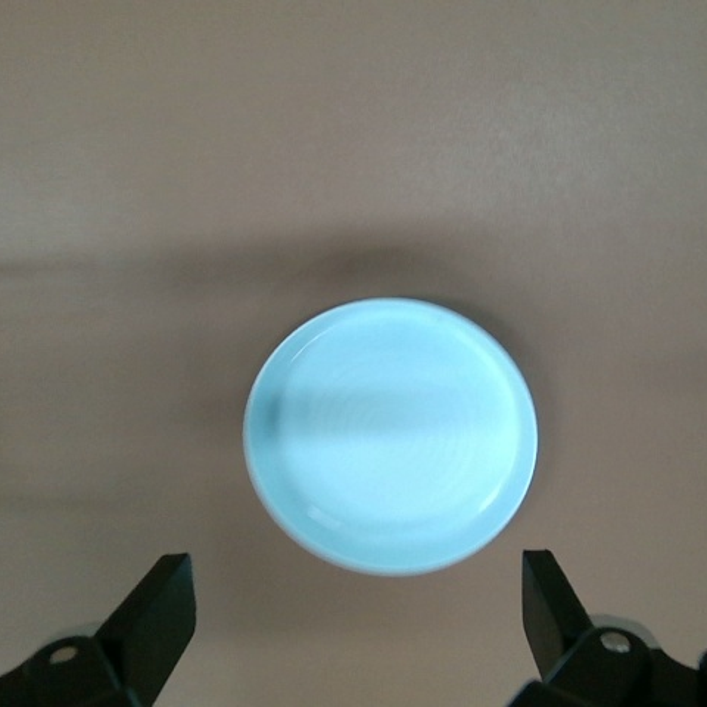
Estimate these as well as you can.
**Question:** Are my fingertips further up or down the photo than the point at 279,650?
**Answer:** up

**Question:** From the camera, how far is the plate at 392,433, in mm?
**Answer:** 381

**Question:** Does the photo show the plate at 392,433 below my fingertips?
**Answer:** no

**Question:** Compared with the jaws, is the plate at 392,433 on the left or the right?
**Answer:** right

